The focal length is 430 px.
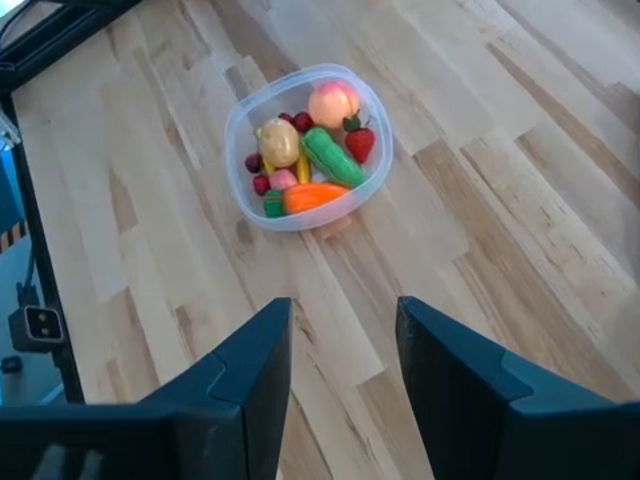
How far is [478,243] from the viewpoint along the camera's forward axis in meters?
0.422

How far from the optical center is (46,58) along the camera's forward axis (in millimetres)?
671

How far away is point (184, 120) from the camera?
0.568 metres

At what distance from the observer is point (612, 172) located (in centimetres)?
41.2

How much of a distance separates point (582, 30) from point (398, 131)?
0.720 ft

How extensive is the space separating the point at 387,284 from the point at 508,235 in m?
0.124

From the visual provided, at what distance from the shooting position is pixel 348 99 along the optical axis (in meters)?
0.467

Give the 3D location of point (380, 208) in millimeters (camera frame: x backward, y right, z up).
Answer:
(-458, 63, 33)

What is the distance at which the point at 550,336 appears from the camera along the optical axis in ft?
1.249

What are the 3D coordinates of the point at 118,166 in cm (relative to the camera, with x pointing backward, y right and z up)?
(-57.5, -27.3, 10.0)

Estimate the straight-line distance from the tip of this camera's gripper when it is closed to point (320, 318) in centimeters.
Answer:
33.4

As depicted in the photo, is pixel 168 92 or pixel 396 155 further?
pixel 168 92

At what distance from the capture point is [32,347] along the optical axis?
469 millimetres

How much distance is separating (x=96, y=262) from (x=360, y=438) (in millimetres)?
379

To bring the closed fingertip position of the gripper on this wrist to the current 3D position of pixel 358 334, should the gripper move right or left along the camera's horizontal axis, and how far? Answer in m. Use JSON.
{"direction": "right", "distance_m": 0.029}

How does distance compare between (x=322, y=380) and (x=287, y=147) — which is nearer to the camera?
(x=322, y=380)

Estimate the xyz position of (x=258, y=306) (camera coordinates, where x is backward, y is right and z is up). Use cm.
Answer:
(-45.9, -6.6, -7.0)

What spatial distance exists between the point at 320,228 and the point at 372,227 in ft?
0.184

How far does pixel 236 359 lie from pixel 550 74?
1.649ft

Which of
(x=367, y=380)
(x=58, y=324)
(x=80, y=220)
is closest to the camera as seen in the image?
(x=367, y=380)

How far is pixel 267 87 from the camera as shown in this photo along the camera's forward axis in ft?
1.629

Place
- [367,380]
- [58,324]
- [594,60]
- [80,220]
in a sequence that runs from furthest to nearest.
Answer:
[80,220]
[58,324]
[594,60]
[367,380]

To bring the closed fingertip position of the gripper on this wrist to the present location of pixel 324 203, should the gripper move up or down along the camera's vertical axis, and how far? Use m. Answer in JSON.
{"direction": "up", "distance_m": 0.057}

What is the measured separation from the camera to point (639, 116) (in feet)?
1.385

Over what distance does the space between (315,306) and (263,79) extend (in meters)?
0.304

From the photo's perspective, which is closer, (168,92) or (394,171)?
(394,171)

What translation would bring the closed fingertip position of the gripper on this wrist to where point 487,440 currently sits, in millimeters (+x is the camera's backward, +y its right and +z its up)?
(46, 17, -10)
